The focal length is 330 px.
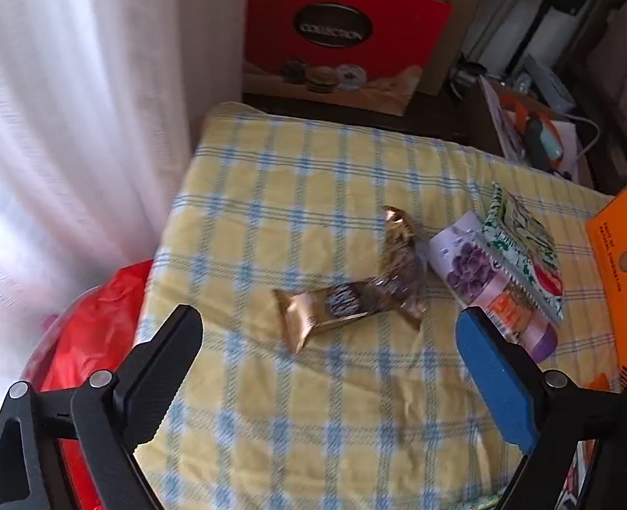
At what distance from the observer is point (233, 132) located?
0.819 feet

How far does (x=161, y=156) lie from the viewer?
0.743 feet

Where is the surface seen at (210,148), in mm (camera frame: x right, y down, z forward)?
(-81, -81, 241)

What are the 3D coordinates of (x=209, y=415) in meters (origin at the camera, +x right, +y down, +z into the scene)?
(-0.057, 0.089, 0.162)

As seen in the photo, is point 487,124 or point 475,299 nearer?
point 475,299

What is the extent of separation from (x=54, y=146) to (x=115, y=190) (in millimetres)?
82

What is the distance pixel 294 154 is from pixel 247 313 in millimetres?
126

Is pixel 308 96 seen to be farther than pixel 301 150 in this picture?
Yes

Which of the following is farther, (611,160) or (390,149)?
(611,160)

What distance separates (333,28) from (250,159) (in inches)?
11.93

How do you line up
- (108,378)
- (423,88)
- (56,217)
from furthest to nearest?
(423,88) → (56,217) → (108,378)

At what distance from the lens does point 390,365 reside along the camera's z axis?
18.8cm

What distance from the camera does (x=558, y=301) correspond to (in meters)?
0.16

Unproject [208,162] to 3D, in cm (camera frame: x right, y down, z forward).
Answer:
(-8.0, -6.8, 23.5)

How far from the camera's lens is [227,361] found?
0.578ft

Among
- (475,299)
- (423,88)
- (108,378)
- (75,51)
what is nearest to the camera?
(108,378)

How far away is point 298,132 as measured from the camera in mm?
257

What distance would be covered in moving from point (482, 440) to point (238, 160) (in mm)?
259

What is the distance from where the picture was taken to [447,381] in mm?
185

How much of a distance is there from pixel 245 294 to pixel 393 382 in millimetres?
102

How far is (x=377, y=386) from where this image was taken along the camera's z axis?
180 millimetres

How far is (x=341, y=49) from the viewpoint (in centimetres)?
42.8

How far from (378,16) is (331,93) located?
16.3cm
